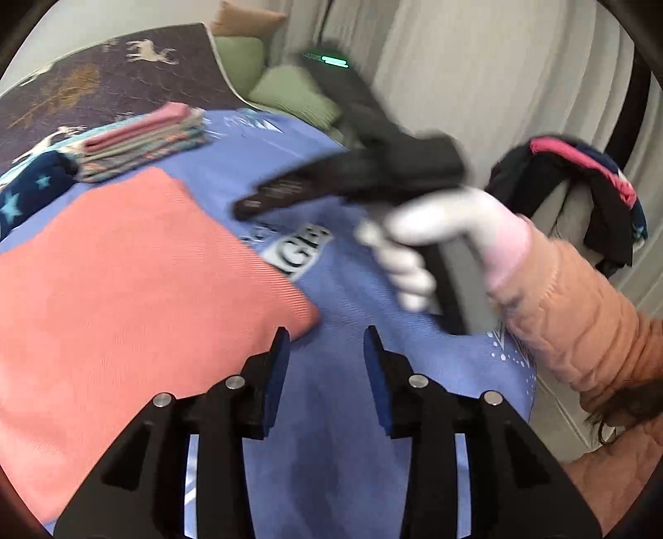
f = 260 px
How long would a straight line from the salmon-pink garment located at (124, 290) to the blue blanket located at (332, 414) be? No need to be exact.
That's roughly 168 millimeters.

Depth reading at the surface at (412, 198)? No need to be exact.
Looks like 134 millimeters.

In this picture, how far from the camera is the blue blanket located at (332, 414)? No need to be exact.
About 131 millimeters.

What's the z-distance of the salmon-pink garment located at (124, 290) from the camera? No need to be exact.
144 millimeters or so.

